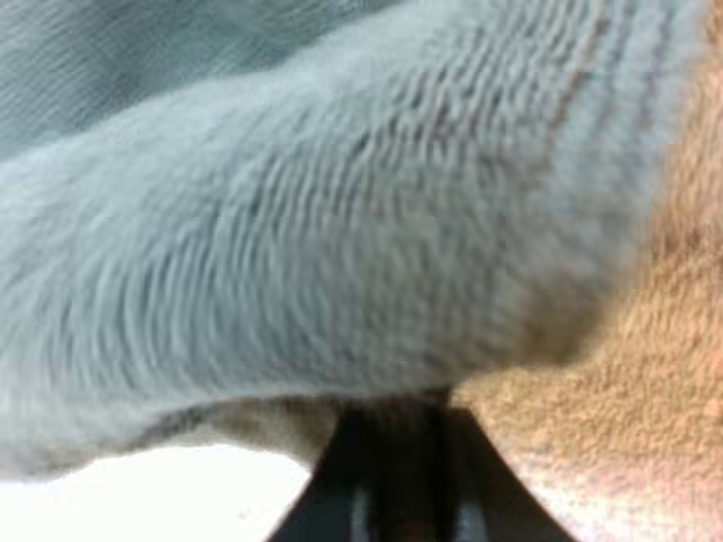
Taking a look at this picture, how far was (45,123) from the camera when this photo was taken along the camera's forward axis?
16.4 centimetres

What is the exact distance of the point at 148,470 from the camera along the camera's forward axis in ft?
0.517

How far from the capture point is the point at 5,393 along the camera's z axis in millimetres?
140

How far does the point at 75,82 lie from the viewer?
0.163 meters
